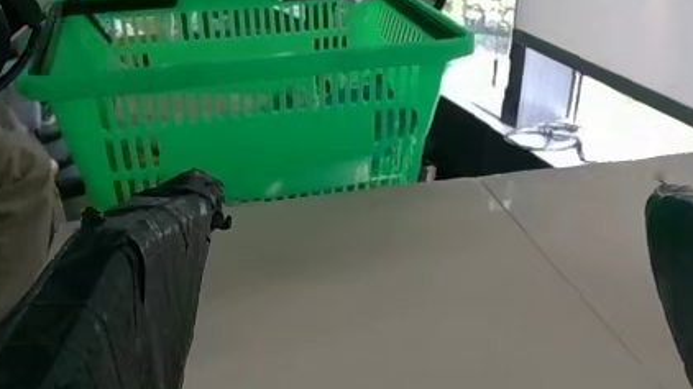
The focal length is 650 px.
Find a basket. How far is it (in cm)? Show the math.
Position in the image: (247, 117)
Endpoints: (51, 104), (441, 80)
Apparent span = √((441 − 51)² + (104 − 80)²) = 391 px
Real span ≈ 34.0 cm
Depth = focal length × real span / apparent span = 650 × 34.0 / 391 = 56.5 cm
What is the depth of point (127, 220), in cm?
7.7
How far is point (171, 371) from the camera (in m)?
0.082
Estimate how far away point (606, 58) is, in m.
1.016
